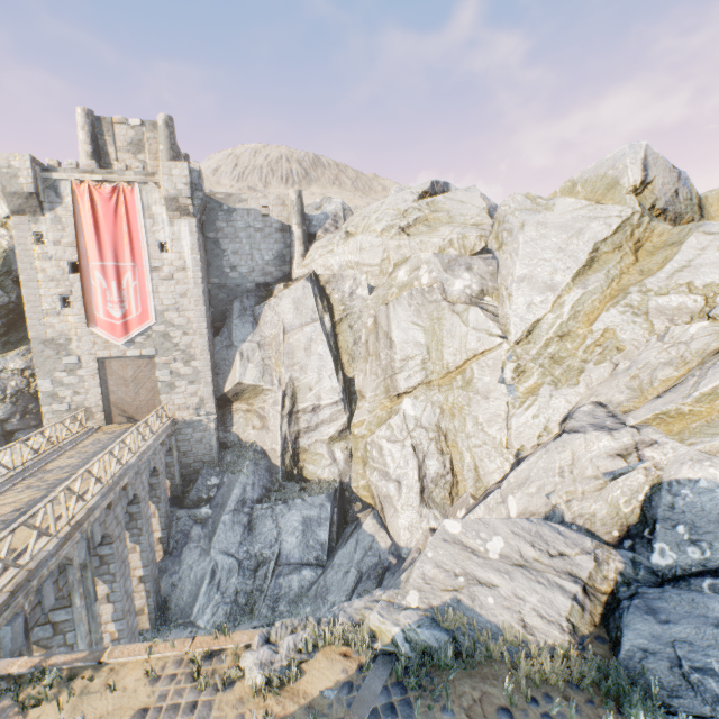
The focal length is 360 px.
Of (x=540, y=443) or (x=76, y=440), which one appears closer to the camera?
(x=540, y=443)

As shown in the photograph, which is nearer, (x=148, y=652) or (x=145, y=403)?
(x=148, y=652)

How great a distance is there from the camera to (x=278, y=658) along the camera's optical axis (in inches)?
231

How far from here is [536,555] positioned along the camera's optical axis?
289 inches

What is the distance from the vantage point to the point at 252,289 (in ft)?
82.6

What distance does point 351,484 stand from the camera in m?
19.7

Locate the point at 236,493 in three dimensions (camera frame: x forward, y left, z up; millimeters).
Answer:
(19812, 6780, -7399)

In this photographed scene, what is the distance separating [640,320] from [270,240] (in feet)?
70.9

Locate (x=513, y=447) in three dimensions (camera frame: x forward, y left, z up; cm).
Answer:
(1360, -584, -334)

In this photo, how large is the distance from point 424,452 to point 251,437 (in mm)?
11345

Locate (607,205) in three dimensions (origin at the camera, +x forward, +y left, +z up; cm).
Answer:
(1545, -1065, 664)

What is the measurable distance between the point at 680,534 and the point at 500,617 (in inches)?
159

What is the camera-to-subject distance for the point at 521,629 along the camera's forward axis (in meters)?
6.12

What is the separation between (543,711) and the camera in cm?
499

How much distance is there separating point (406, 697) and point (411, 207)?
24458mm

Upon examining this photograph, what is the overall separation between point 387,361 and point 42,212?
20019 mm

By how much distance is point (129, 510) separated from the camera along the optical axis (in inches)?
619

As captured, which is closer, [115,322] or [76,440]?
[76,440]

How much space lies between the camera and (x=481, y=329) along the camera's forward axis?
15961 mm

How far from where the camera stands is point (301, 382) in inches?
867

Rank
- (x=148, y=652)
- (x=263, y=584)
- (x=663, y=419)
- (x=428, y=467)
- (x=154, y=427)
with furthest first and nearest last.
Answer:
(x=154, y=427), (x=263, y=584), (x=428, y=467), (x=663, y=419), (x=148, y=652)

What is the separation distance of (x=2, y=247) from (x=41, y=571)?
20970 millimetres

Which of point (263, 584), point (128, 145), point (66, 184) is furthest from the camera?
point (128, 145)
